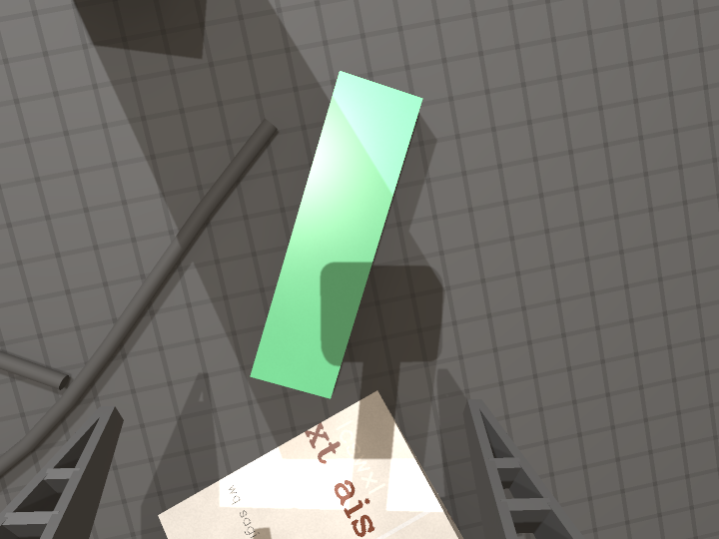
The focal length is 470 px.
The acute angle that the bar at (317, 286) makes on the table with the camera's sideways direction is 73 deg.
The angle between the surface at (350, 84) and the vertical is 90 deg.
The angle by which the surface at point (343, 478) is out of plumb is 73 deg.
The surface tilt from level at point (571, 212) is 0 deg.
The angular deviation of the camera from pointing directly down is 6 deg.
